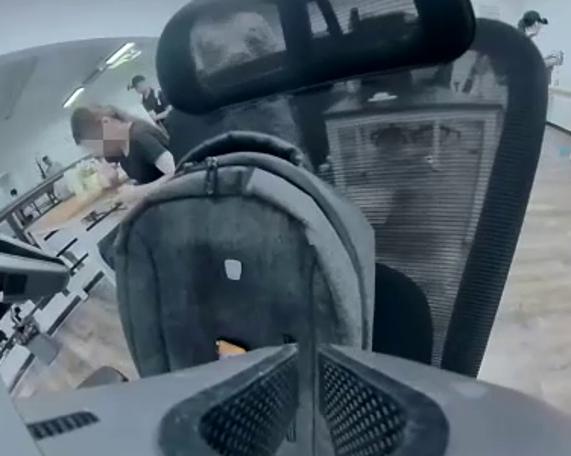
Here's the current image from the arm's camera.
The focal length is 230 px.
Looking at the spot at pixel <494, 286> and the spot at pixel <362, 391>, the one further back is the spot at pixel <494, 286>.
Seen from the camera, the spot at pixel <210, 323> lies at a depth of 0.248 m.
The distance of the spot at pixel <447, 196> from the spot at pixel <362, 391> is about 0.224 m.
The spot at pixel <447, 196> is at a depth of 0.213 m.
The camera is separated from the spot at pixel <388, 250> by 0.263 m.
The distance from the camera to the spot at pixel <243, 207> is 0.175 m.
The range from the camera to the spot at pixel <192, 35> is 0.234 m.
